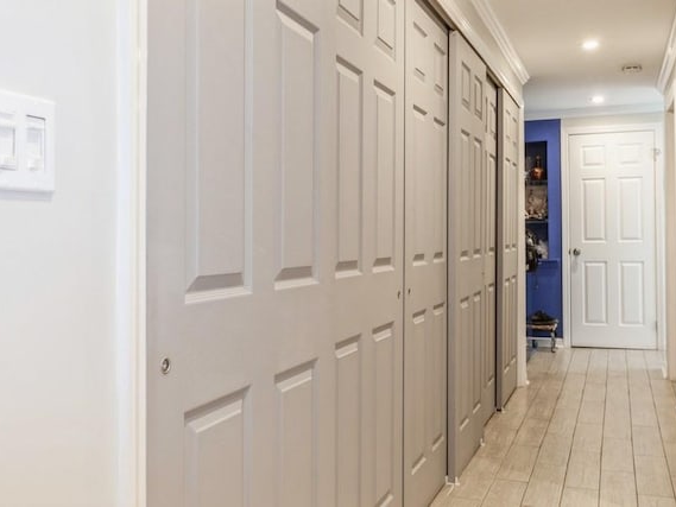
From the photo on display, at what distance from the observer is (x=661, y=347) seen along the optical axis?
22.2ft

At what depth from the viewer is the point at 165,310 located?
1.11 m

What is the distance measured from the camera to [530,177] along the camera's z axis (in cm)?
724

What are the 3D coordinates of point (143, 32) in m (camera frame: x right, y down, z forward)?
(-0.30, -0.34, 1.03)

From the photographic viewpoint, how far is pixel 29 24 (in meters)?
0.85

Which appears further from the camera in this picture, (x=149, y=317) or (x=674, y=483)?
(x=674, y=483)

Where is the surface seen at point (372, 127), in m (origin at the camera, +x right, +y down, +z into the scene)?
(0.11, -0.40, 2.14)

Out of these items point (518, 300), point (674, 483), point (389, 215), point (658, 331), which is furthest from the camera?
point (658, 331)

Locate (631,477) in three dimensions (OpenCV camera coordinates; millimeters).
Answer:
(1385, 1060, 3180)

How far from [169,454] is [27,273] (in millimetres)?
436

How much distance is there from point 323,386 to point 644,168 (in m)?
6.10

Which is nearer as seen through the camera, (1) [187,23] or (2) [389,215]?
(1) [187,23]

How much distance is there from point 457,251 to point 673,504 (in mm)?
1410

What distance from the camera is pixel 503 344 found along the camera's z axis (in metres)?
4.45

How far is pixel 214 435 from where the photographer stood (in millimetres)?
1268

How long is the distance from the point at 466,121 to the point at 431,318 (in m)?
1.07

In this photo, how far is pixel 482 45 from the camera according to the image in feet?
12.1

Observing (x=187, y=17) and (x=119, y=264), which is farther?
(x=187, y=17)

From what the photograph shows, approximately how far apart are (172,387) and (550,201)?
6561 mm

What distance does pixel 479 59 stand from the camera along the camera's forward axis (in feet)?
12.0

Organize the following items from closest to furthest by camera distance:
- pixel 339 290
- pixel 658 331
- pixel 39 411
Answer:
1. pixel 39 411
2. pixel 339 290
3. pixel 658 331

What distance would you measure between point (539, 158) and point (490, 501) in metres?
5.11

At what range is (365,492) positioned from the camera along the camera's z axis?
2.09 metres
